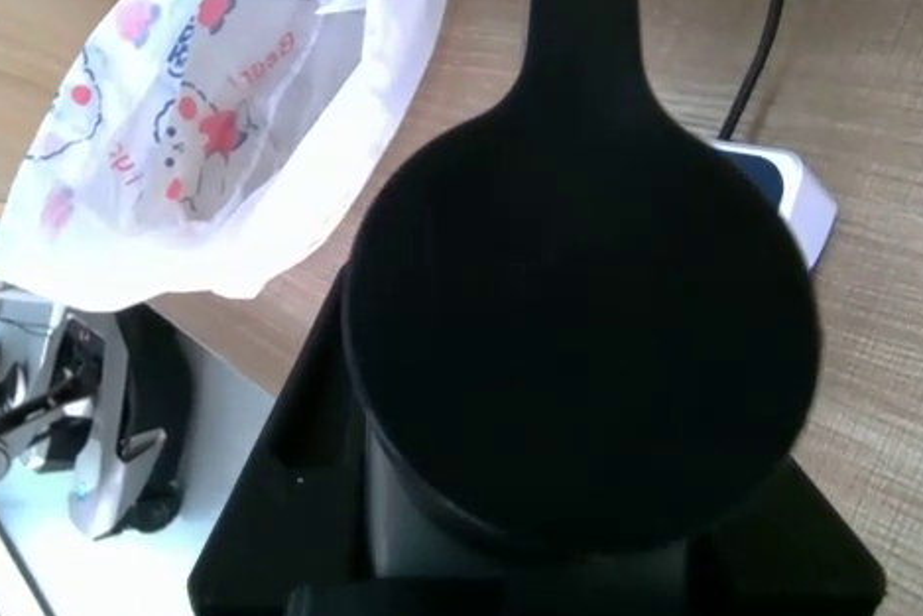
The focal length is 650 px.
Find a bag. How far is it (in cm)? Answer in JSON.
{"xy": [241, 85], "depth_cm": 49.7}
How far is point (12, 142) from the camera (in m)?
0.640
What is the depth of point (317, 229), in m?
0.410
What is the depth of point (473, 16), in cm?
37.0
